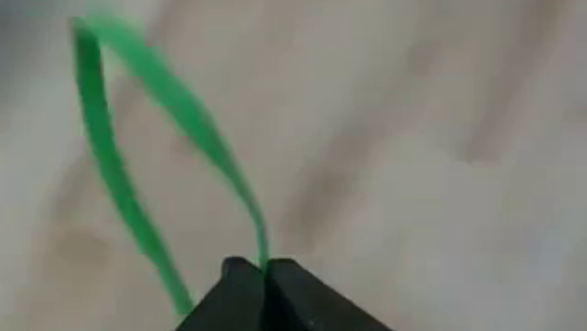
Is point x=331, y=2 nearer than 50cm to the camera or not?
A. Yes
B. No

A

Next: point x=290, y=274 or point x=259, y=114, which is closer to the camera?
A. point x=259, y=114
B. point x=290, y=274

B

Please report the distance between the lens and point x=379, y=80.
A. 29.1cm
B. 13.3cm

A

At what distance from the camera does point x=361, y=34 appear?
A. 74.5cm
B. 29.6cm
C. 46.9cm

B

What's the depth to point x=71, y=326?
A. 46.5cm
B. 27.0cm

B

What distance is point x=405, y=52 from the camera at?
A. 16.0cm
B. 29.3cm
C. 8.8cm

B

